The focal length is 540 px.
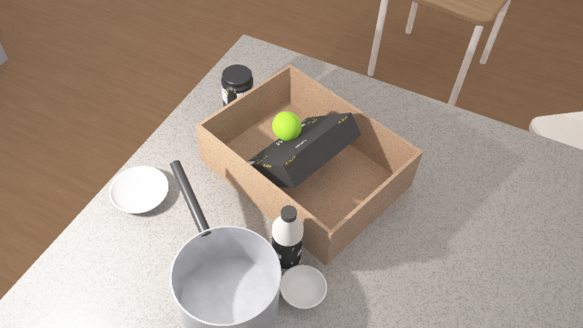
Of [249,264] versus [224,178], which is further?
[224,178]

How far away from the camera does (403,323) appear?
104.9cm

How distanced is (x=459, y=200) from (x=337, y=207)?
0.930 feet

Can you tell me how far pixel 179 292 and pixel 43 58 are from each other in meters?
1.801

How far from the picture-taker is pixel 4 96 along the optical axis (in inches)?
88.86

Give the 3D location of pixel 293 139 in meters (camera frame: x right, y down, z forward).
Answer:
(0.004, -0.055, 1.218)

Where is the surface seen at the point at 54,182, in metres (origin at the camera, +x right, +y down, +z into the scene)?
(-0.874, 0.068, 1.982)

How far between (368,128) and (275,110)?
0.897ft

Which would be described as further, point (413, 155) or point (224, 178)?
point (224, 178)

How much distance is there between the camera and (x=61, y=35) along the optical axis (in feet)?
8.298

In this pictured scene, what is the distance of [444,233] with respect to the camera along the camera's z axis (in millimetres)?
1185

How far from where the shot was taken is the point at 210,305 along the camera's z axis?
41.42 inches

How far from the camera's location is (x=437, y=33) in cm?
264.4

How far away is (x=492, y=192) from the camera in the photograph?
1.260 metres

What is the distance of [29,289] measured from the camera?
1.061 meters

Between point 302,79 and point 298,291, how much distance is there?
523 mm

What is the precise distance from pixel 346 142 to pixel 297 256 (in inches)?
10.95

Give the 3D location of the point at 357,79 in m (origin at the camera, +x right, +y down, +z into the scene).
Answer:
(0.182, -0.233, 1.494)

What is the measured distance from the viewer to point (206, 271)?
3.601 ft

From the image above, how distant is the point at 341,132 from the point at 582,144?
82.5 centimetres
